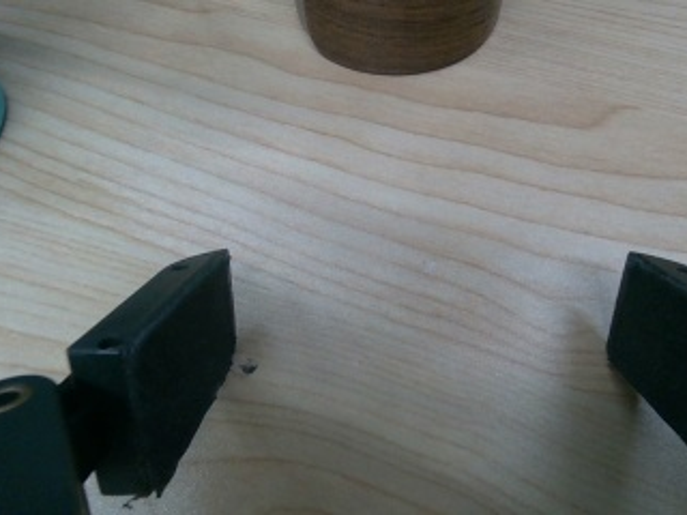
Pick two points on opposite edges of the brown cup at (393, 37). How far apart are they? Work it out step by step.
True size ≈ 5.4 cm
Opposite edges: (310, 37), (488, 37)
Apparent size = 488 − 310 = 178 px
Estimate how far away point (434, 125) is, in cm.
13.1
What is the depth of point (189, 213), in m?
0.118
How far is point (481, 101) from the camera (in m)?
0.135
